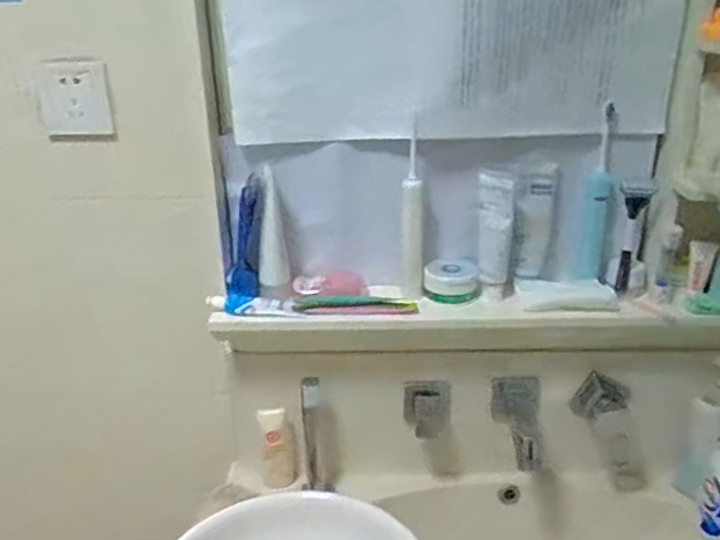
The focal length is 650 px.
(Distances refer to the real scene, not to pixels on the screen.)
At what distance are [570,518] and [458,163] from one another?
507mm

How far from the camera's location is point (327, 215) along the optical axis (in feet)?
2.722

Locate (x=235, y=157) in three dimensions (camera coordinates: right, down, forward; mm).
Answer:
(-149, -134, 787)

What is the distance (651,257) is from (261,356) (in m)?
0.516

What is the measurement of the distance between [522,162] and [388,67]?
191 millimetres

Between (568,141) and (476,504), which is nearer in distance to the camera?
(568,141)

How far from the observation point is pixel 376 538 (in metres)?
0.676

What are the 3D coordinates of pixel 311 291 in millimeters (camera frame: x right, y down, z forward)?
(-60, 27, 805)

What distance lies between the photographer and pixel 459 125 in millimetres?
747

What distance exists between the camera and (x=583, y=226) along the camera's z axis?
0.804 meters

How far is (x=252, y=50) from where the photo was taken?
2.455 feet

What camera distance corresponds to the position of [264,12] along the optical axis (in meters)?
0.734

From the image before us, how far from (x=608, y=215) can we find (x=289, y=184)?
394mm

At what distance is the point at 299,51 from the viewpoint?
75.1 centimetres

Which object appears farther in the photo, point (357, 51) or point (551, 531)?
point (551, 531)

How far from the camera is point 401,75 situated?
2.451ft

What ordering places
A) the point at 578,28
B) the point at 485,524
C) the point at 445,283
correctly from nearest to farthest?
the point at 578,28
the point at 445,283
the point at 485,524

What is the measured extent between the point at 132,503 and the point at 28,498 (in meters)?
0.172

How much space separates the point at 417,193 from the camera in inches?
30.17

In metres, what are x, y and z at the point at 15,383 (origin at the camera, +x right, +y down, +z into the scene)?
(-0.516, 0.170, 0.988)

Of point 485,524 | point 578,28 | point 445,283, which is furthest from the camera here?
point 485,524

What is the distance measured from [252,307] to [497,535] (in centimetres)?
47.8

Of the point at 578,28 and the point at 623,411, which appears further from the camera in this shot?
the point at 623,411
